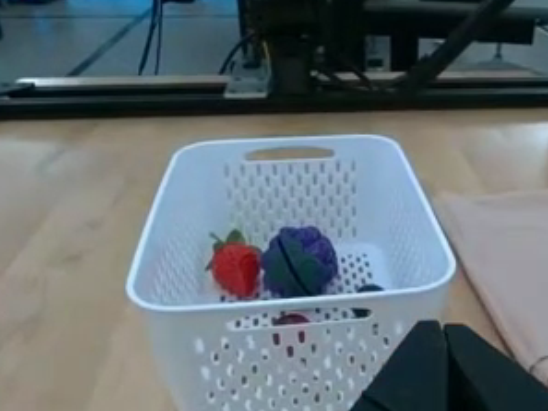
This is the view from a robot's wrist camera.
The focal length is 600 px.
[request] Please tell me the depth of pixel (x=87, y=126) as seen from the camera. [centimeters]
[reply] ~70.4 centimeters.
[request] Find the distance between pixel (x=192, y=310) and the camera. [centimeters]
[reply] ~24.6 centimeters.
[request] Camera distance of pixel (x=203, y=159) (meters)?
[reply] ~0.416 meters.
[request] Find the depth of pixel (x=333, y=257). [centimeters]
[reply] ~36.7 centimeters.
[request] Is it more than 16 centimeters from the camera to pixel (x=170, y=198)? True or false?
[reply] True.
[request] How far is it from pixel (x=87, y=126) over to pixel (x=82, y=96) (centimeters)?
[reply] ~6.9 centimeters.
